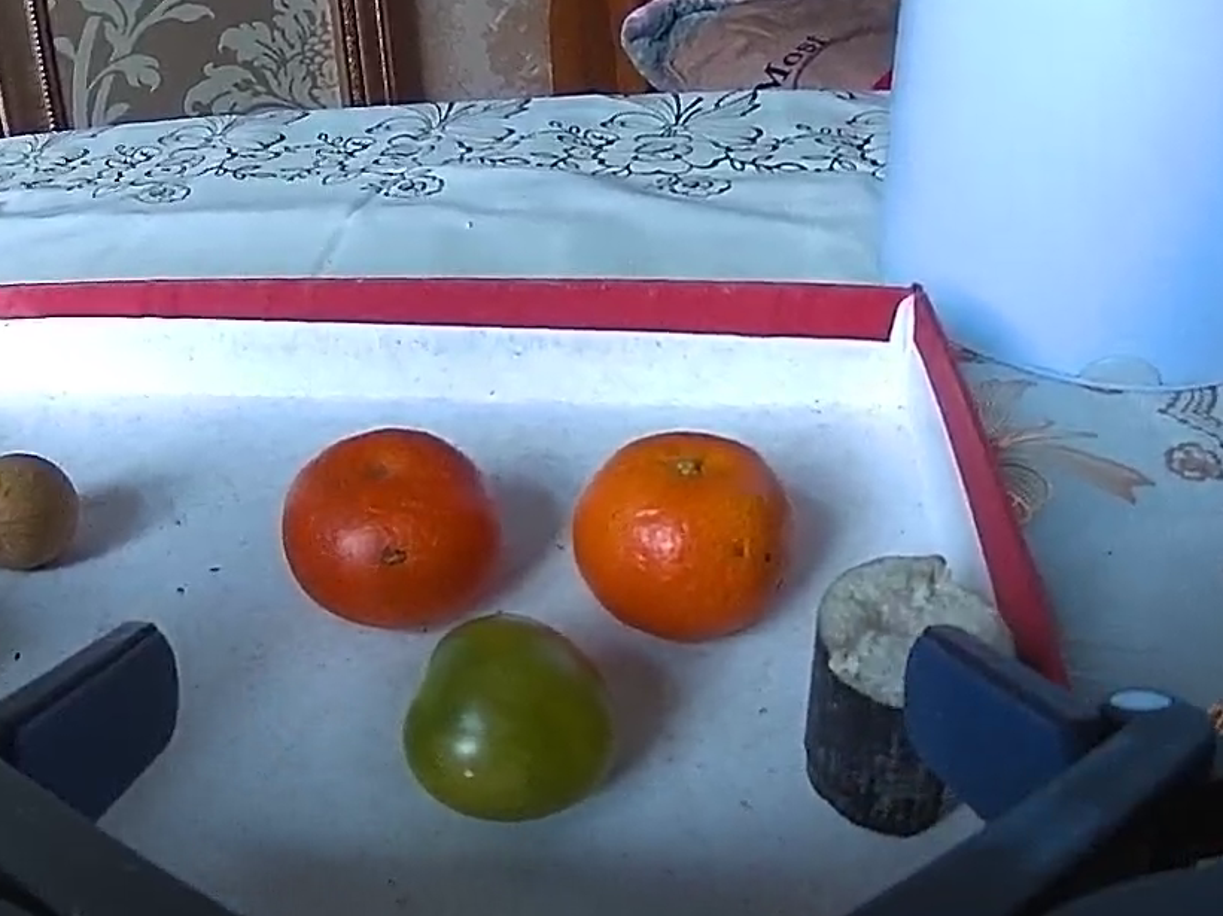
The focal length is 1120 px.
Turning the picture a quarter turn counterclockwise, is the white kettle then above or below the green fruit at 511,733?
Above
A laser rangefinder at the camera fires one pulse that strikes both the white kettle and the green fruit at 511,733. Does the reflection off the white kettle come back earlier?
No
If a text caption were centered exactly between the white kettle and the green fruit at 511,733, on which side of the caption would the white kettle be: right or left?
Right
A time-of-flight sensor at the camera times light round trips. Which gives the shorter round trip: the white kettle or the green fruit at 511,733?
The green fruit
